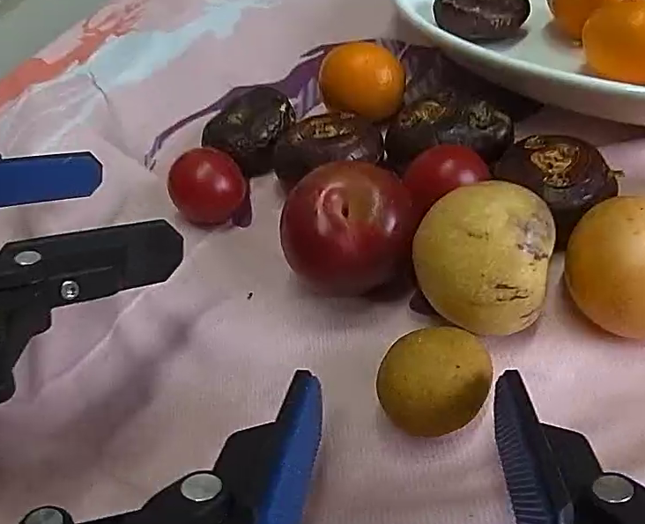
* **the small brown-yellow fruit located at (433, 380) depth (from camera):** 121 mm.
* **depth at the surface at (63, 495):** 144 mm.
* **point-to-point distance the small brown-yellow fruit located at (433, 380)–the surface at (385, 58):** 141 mm.
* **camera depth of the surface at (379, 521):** 119 mm.
